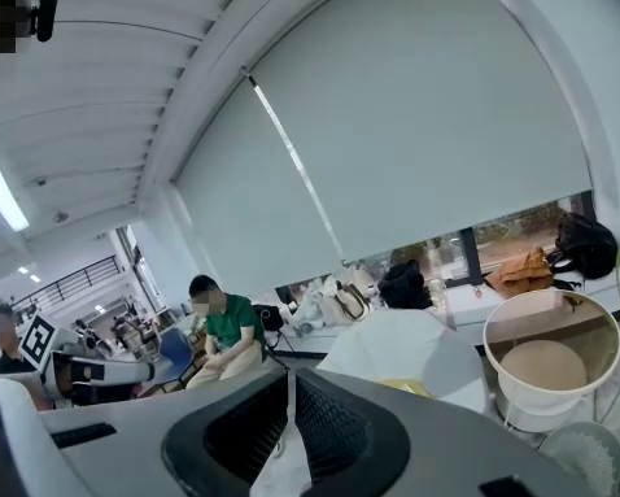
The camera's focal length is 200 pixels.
The range from the camera to the point at (x=218, y=245) is 2.13m.
The distance between the lens and the point at (x=240, y=210) is 1.79m.
The point at (x=248, y=231) lies at a distance from the point at (x=121, y=200) of about 2.34m.
Checking the point at (x=375, y=363) against the point at (x=132, y=177), the farther from the camera turns out to be the point at (x=132, y=177).
The point at (x=248, y=231) sits 1.82m from the camera.
